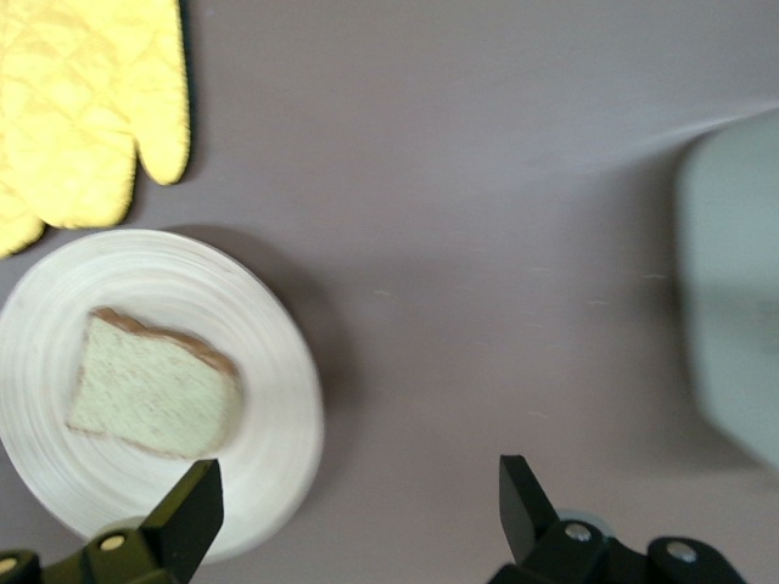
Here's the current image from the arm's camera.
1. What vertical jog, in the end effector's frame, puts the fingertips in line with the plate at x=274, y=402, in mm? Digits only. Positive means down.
57
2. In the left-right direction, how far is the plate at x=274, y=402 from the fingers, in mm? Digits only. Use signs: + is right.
-86
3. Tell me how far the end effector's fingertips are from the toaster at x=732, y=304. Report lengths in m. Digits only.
0.302
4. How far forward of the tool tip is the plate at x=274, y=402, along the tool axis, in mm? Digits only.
224
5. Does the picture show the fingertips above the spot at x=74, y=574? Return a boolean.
true
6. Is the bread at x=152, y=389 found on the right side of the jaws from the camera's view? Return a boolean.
false
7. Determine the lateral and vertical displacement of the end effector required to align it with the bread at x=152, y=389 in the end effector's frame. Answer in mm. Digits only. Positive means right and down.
[-190, 49]
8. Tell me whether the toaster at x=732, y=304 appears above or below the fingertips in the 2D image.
above
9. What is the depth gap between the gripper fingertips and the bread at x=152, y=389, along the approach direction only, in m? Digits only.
0.231
